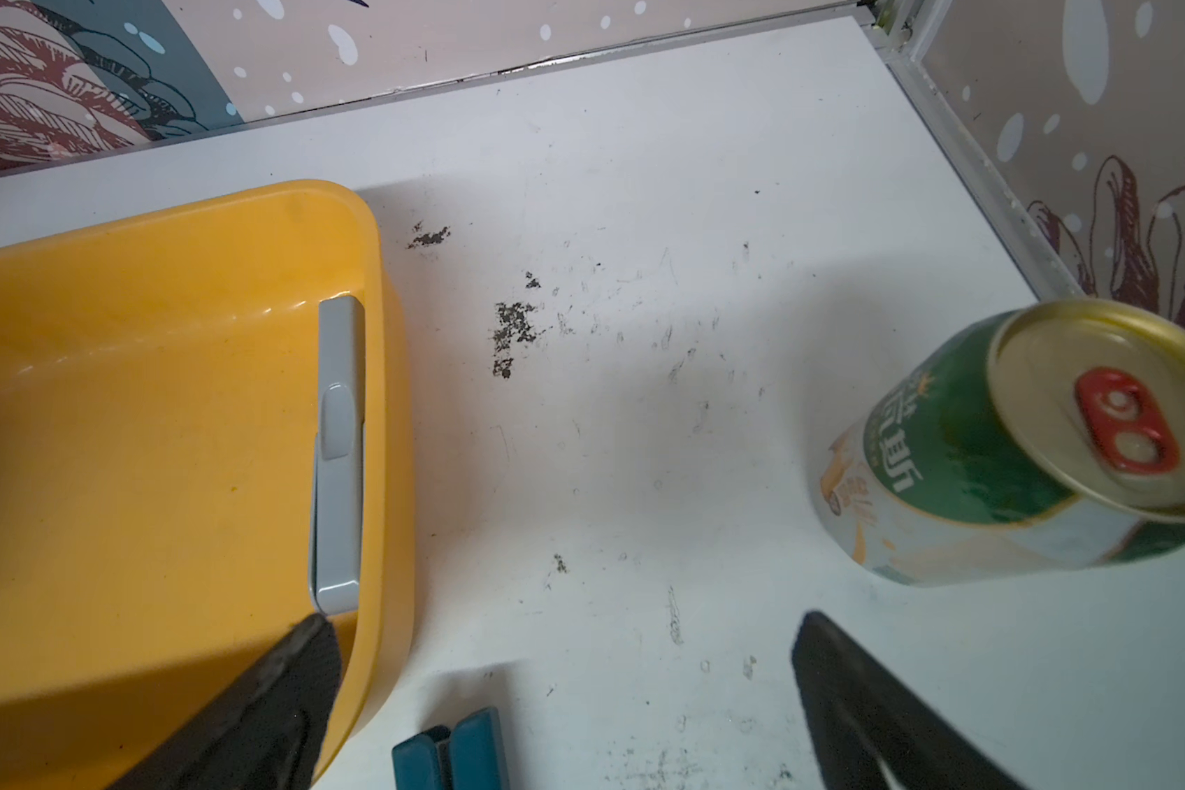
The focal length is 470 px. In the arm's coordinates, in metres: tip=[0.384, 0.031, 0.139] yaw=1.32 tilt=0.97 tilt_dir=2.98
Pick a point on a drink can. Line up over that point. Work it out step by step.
Drink can: pixel (1030, 448)
Going straight down, the gripper lands at: (602, 643)
Offset right in the picture ≈ 0.107 m
Offset up in the picture ≈ 0.037 m
Picture right, in the arm's axes = (cos(yaw), sin(yaw)) = (cos(1.32), sin(1.32)) = (0.248, 0.969)
Picture up, in the arm's axes = (-sin(yaw), cos(yaw)) = (-0.969, 0.248)
Move = offset right · picture right + offset up · picture up = 0.107 · (0.248, 0.969) + 0.037 · (-0.969, 0.248) = (-0.009, 0.113) m
Goal = tip + move = (0.384, 0.031) + (-0.009, 0.113) = (0.375, 0.144) m
Length of the move = √((-0.009)² + 0.113²) = 0.113 m
Lined up already (within 0.02 m)? 0.113 ≥ 0.02, so no
